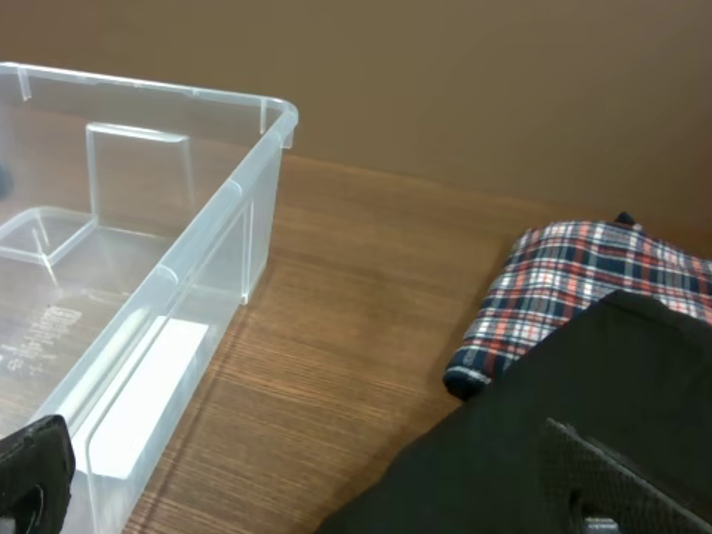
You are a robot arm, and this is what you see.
Input: Which way must you shift to be aligned with the black garment at pixel 671,398: left or right?
Output: right
Input: how far do I still have to push forward to be even with the black garment at pixel 671,398
Measure in inches.
Output: 6.0
